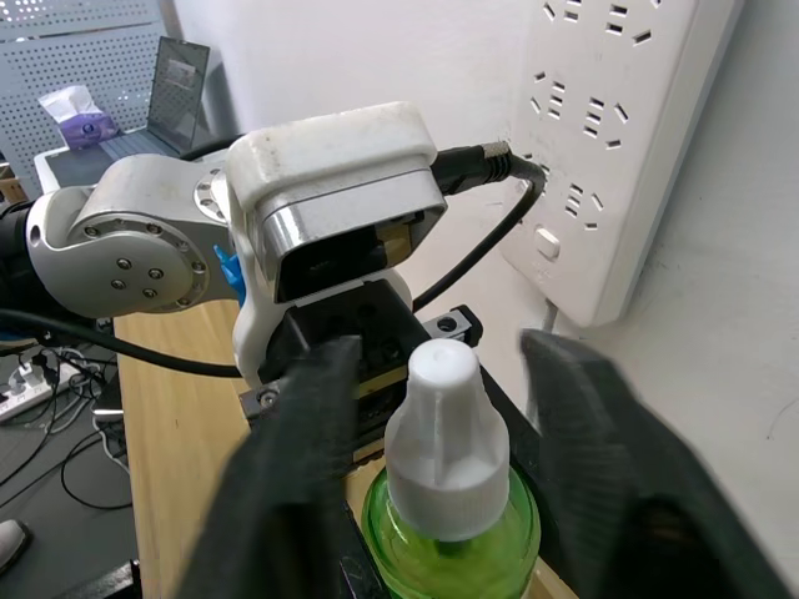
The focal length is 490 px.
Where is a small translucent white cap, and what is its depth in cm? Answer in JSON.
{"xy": [447, 446], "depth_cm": 9.2}
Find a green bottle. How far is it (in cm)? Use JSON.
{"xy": [451, 499], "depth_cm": 9.3}
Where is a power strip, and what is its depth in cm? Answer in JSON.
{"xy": [34, 393], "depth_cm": 118.0}
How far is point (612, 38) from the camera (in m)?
0.19
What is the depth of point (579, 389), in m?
0.07
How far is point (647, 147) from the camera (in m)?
0.20
